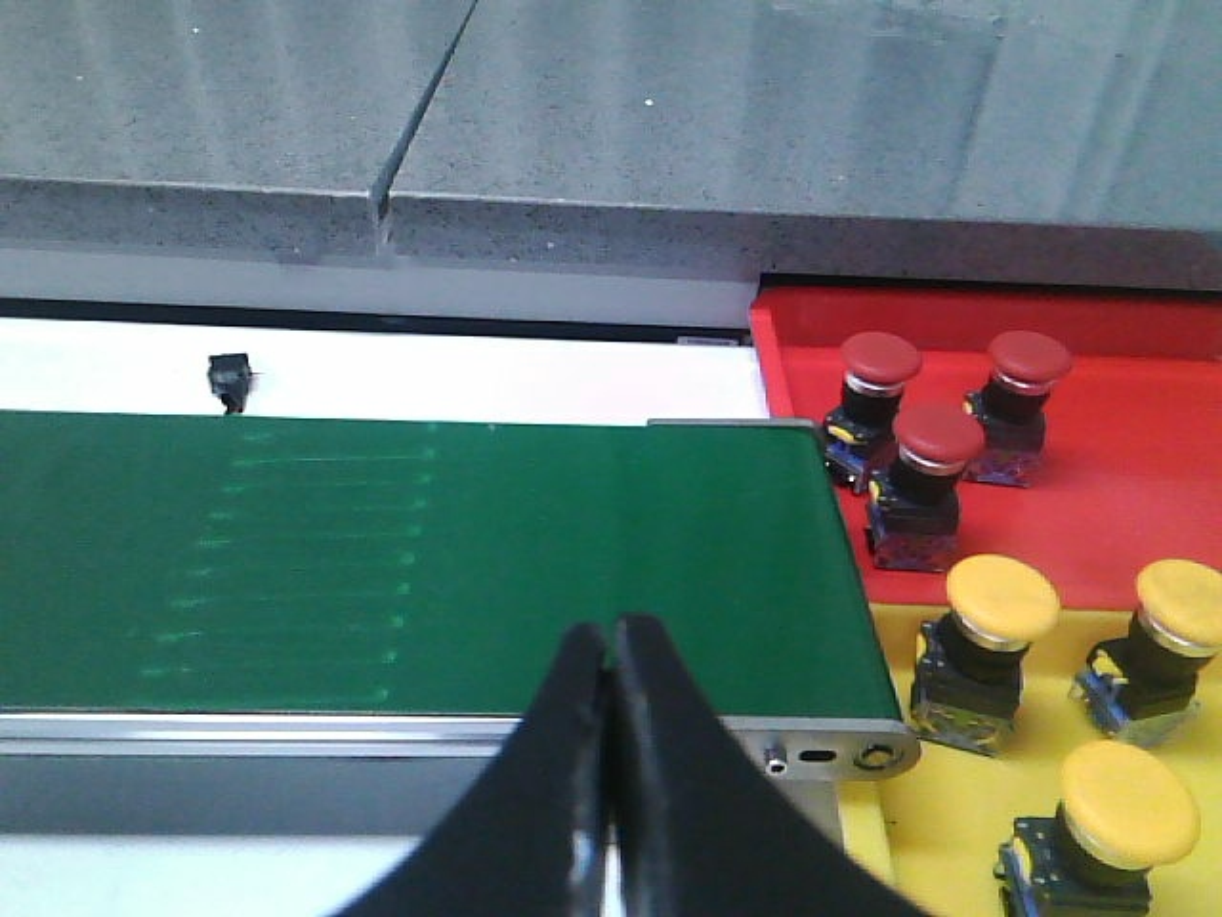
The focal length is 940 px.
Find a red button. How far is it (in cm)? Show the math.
Location: (881, 358)
Opposite edges: (842, 358), (921, 358)
Size in pixels = 921 - 842 = 79 px
Real size ≈ 3.6 cm
Depth = focal length * real size / size in pixels = 940 * 3.6 / 79 = 42.8 cm
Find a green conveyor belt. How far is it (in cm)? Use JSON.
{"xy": [239, 564], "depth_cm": 34.2}
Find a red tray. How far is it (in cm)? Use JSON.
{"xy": [1127, 495], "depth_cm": 48.8}
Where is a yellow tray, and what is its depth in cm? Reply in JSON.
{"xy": [927, 830], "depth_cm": 34.5}
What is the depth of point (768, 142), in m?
0.606
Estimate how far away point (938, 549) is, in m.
0.431
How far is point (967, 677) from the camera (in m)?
0.349
